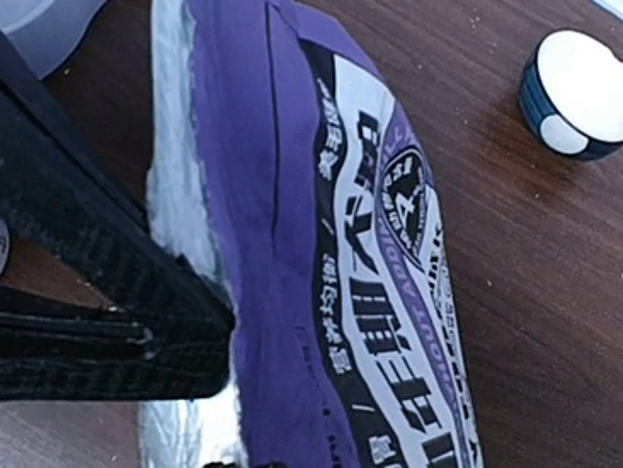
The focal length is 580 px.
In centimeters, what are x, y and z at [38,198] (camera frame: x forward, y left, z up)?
(7.2, 3.7, 0.4)

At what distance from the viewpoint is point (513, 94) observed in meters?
0.497

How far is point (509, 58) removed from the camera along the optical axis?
0.512 m

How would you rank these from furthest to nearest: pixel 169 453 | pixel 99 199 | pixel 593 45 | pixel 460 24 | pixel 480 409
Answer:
1. pixel 460 24
2. pixel 593 45
3. pixel 480 409
4. pixel 169 453
5. pixel 99 199

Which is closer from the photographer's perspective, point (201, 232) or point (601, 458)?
point (201, 232)

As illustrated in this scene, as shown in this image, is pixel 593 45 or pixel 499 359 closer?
pixel 499 359

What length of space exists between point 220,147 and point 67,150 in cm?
3.6

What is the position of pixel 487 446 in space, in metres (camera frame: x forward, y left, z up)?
(0.380, -0.126, -0.151)

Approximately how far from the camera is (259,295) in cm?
11.2

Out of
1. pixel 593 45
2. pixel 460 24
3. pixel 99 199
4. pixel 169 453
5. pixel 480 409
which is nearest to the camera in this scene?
pixel 99 199

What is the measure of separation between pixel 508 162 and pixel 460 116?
2.21 inches

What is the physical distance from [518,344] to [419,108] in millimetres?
205

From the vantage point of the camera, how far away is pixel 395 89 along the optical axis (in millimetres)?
470

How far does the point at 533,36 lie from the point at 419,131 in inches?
7.60

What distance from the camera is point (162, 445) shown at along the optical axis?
105 millimetres

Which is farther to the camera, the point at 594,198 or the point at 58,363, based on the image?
the point at 594,198

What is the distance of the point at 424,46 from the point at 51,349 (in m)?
0.470

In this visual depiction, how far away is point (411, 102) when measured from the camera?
1.534ft

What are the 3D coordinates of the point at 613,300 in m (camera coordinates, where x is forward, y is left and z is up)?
(0.442, -0.255, -0.060)

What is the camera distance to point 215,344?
9.4 centimetres

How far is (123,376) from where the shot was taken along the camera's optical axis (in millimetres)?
91

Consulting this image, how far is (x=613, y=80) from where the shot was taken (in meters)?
0.460
